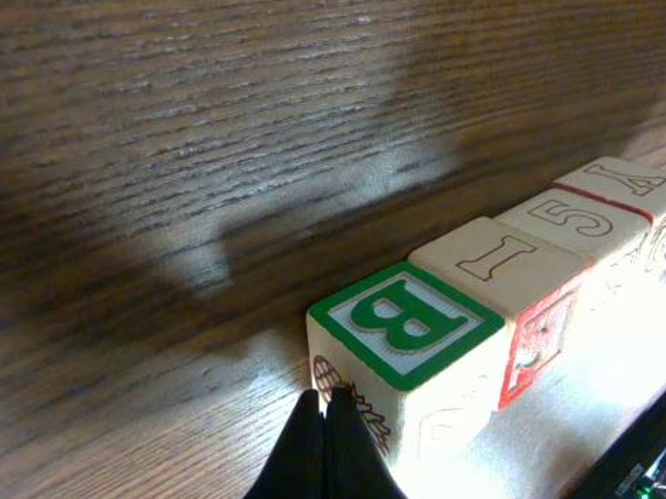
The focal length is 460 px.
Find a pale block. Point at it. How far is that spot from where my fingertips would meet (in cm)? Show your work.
Where the fingertips would meet: pixel (324, 413), depth ≈ 9.5 cm
Pale block: pixel (408, 347), depth ≈ 8.7 cm
Ahead = object depth - fingertip depth = 8.7 - 9.5 = -0.8 cm
Right of the fingertips ≈ 1.6 cm
Down from the fingertips ≈ -1.5 cm
Straight-line distance = sqrt(ahead^2 + right^2 + down^2) = sqrt((-0.8)^2 + 1.6^2 + (-1.5)^2) = 2.3 cm
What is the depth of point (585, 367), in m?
0.25
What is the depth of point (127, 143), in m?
0.06
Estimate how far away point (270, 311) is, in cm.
9.3
